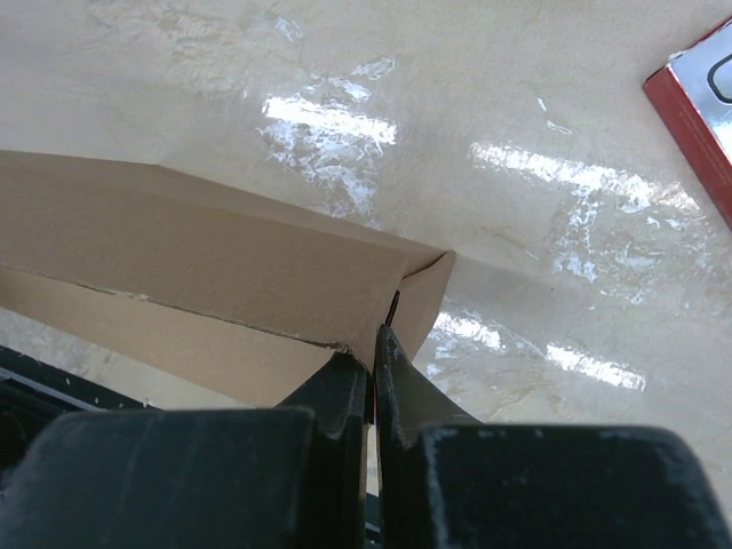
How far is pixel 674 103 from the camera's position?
0.252 meters

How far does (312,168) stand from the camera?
1.124 feet

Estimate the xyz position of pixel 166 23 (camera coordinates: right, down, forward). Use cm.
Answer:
(-16.7, -20.7, 35.6)

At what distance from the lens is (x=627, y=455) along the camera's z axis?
3.2 centimetres

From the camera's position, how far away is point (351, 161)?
334mm

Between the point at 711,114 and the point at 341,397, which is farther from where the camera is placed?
the point at 711,114

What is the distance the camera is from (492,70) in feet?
0.978

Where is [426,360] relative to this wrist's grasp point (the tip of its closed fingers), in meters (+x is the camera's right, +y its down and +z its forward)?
(0.040, 0.042, 0.194)

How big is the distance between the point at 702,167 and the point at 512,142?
0.111 meters

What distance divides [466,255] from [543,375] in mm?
102

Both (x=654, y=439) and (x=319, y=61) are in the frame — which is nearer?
(x=654, y=439)

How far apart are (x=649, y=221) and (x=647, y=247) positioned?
1.7 centimetres

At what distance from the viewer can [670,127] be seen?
0.272 meters

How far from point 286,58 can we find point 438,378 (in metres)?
0.266

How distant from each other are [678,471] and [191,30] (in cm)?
41.8

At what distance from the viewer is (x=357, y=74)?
1.058ft

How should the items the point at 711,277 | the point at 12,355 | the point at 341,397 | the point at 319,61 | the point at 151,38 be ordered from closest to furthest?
the point at 341,397 → the point at 711,277 → the point at 319,61 → the point at 151,38 → the point at 12,355

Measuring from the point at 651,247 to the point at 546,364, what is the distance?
104 mm

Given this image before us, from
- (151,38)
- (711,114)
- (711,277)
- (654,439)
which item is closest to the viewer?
(654,439)

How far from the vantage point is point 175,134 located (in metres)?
0.370

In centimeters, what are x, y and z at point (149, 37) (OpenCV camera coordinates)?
(-18.4, -19.9, 36.2)

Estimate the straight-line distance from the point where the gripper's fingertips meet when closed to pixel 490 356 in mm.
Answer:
203

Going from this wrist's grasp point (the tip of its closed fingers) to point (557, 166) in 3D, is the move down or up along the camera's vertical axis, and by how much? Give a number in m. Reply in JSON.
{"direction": "up", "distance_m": 0.094}

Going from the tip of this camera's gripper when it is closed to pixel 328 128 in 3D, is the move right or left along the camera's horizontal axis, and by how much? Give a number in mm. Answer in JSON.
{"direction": "left", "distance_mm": 33}

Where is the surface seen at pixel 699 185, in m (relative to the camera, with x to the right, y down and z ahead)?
(0.202, -0.059, 0.277)

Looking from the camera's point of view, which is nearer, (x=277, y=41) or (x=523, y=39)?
(x=523, y=39)

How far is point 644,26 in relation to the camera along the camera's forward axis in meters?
0.271
